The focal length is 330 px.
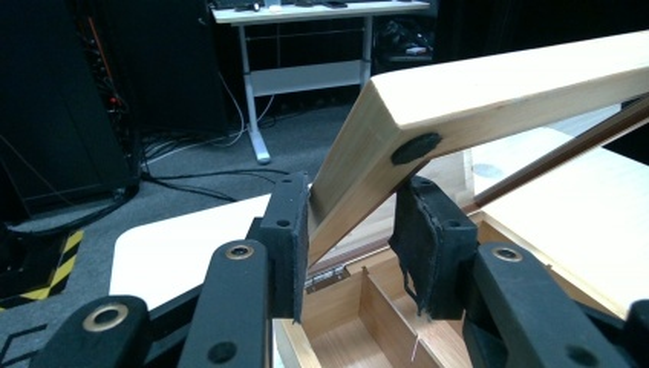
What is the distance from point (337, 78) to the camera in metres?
2.132

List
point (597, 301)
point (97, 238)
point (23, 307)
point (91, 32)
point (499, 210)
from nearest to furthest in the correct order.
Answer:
point (597, 301), point (499, 210), point (23, 307), point (97, 238), point (91, 32)

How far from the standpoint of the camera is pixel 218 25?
1768mm

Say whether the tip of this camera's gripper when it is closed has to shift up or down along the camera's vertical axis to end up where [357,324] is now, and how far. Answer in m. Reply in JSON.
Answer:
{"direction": "down", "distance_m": 0.126}

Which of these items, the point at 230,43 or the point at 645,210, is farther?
the point at 230,43

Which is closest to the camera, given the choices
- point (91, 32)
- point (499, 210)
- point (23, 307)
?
point (499, 210)

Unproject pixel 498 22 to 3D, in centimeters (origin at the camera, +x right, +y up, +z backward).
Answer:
(74.7, 68.6, -140.0)

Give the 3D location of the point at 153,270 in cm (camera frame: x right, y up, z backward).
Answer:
(-19.3, -9.9, -37.6)

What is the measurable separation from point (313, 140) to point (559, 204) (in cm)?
165.2

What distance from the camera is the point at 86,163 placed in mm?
1384

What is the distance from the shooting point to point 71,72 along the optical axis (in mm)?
1213

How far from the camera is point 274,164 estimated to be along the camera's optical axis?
5.912ft

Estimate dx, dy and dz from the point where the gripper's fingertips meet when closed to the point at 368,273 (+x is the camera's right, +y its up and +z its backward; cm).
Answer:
(2.7, -6.8, -16.1)

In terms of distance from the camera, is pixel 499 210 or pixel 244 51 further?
pixel 244 51

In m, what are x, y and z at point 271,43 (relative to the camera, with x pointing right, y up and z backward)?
(-0.292, 0.794, -1.881)

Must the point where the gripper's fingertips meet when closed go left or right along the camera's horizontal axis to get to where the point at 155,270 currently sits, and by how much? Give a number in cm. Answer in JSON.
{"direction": "left", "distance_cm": 20.2}

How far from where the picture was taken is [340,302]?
0.945ft

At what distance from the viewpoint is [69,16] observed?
113.8 cm

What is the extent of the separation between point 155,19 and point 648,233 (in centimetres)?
190.6

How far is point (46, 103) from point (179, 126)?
734 millimetres

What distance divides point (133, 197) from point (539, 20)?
1.897 metres

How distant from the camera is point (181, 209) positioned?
4.820 ft

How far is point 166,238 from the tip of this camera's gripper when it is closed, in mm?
377

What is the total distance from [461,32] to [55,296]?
1.774 metres

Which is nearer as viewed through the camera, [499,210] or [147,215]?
[499,210]

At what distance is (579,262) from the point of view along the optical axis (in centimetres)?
38.9

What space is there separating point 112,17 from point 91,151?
73.7 centimetres
